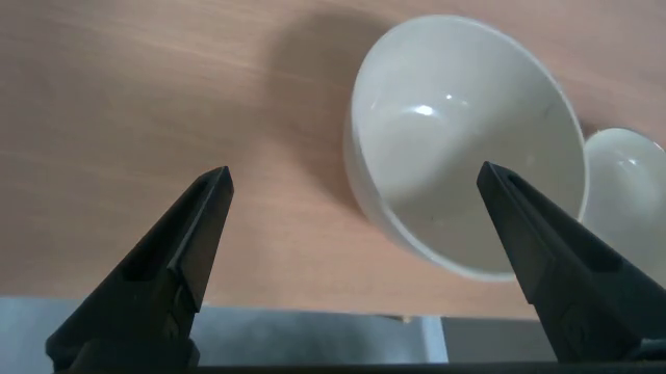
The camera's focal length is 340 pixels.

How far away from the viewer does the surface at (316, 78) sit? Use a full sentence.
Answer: From where the picture was taken, the surface at (316, 78) is about 0.227 m away.
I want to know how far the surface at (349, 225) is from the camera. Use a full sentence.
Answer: Relative to the camera, the surface at (349, 225) sits at a depth of 0.203 m.
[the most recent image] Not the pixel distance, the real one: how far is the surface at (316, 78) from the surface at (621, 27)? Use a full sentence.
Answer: The actual distance between the surface at (316, 78) and the surface at (621, 27) is close to 0.403 m.
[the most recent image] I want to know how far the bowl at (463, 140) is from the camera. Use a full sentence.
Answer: From the lens, the bowl at (463, 140) is about 0.236 m away.
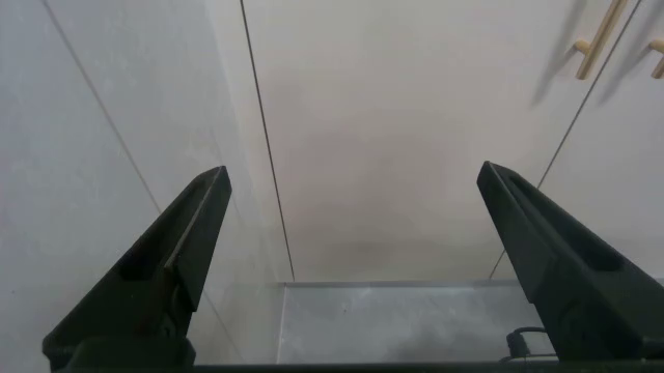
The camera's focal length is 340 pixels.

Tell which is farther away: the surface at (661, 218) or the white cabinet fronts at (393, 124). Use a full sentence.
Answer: Of the surface at (661, 218) and the white cabinet fronts at (393, 124), the one with the larger depth is the surface at (661, 218).
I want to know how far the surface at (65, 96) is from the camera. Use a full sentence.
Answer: The camera sees the surface at (65, 96) at a depth of 0.144 m.
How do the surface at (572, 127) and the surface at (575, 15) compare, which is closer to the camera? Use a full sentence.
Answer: Between the surface at (572, 127) and the surface at (575, 15), the lens is nearest to the surface at (575, 15).
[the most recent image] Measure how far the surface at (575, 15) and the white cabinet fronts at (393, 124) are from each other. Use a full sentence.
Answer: The Euclidean distance from the surface at (575, 15) to the white cabinet fronts at (393, 124) measures 0.206 m.
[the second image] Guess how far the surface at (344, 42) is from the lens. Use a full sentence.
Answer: The distance from the camera to the surface at (344, 42) is 0.341 m.
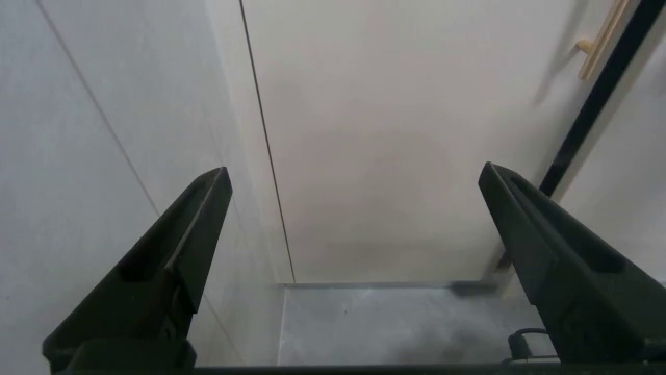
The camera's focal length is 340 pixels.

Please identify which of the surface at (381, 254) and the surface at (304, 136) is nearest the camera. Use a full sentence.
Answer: Out of the surface at (381, 254) and the surface at (304, 136), closest to the camera is the surface at (304, 136).
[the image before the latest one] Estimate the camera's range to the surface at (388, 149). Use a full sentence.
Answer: The surface at (388, 149) appears at a camera distance of 0.443 m.
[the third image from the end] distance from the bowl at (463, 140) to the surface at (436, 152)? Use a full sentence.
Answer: The segment joining the bowl at (463, 140) and the surface at (436, 152) has a length of 0.020 m.
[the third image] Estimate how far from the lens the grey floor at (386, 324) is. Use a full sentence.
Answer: The grey floor at (386, 324) sits 0.743 m from the camera.
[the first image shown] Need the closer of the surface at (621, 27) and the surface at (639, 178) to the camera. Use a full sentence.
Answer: In the comparison between the surface at (621, 27) and the surface at (639, 178), the closer to the camera is the surface at (639, 178).
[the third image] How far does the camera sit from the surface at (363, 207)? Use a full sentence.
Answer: Relative to the camera, the surface at (363, 207) sits at a depth of 0.524 m.
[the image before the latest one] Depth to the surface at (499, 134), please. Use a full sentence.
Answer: Looking through the camera, the surface at (499, 134) is about 0.432 m away.
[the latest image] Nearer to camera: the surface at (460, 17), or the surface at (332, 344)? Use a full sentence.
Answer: The nearer to the camera, of the surface at (460, 17) and the surface at (332, 344), is the surface at (460, 17).
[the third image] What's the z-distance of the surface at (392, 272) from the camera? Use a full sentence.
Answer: In camera coordinates, the surface at (392, 272) has a depth of 0.665 m.
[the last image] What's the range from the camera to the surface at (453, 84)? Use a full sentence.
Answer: The surface at (453, 84) has a depth from the camera of 0.377 m.
